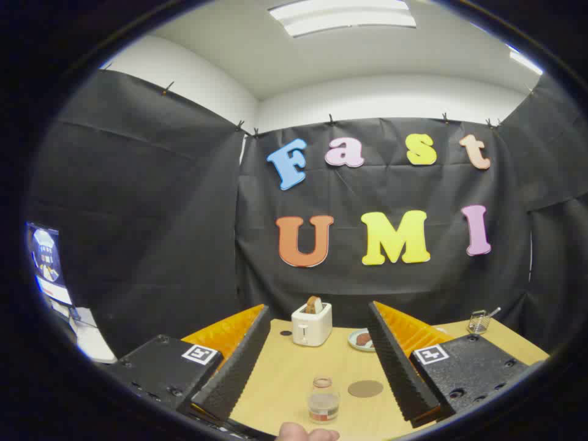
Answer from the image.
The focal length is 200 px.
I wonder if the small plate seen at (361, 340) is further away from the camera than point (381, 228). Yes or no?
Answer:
No
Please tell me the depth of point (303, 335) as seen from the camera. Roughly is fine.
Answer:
Approximately 618 mm
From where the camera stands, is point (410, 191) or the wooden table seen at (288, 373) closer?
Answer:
The wooden table seen at (288, 373)
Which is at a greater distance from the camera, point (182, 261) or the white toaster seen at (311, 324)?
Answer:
Point (182, 261)
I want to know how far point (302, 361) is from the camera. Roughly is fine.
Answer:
Approximately 519 mm
